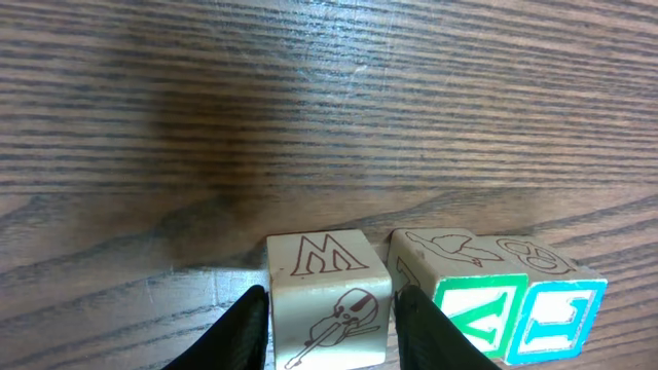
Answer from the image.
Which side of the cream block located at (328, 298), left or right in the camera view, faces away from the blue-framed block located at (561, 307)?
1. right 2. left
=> 2
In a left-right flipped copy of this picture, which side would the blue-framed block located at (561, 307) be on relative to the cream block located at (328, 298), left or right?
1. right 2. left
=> 2
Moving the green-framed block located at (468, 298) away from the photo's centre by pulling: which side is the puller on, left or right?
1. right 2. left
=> 1
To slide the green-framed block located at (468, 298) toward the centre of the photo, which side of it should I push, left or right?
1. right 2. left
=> 1
